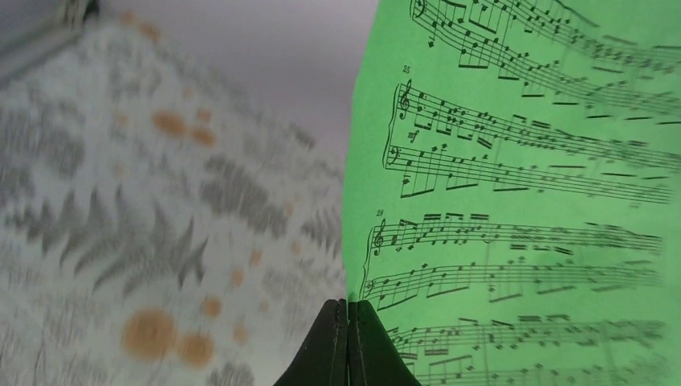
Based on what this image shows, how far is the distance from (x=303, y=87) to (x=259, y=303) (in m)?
0.33

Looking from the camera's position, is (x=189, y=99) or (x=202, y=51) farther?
(x=202, y=51)

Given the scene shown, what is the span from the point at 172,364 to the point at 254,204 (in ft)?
0.65

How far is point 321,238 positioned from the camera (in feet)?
1.58

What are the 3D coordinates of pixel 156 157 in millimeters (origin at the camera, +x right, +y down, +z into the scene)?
(-200, -37, 373)

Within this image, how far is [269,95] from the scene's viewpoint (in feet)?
1.79

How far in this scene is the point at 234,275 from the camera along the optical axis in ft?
1.18

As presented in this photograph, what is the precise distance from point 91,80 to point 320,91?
29.1cm

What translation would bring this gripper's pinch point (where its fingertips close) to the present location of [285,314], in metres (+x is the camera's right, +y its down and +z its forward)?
(-0.063, 0.098, 0.281)

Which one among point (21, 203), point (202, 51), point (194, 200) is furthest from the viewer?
point (202, 51)

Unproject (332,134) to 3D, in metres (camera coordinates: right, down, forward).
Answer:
(-0.015, -0.097, 0.590)

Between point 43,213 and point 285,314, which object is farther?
point 285,314

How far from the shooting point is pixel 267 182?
467 mm

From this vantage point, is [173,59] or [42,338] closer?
[42,338]

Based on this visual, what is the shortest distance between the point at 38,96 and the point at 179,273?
0.693ft

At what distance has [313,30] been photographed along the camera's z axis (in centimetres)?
47.3

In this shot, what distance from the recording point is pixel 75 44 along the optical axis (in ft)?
1.24

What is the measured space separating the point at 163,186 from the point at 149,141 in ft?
0.19

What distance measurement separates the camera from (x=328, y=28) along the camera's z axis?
1.543 feet

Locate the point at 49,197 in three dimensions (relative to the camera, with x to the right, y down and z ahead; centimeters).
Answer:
(-24.1, 0.4, 28.3)

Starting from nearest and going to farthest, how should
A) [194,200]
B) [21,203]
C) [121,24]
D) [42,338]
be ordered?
[42,338] → [21,203] → [194,200] → [121,24]

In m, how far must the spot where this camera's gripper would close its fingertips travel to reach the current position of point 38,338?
0.26

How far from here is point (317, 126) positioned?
58.2 cm

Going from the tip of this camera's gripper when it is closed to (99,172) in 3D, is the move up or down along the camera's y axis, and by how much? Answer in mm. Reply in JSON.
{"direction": "up", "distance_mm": 53}

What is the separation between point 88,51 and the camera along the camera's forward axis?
0.39m

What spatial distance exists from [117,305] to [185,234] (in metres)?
0.09
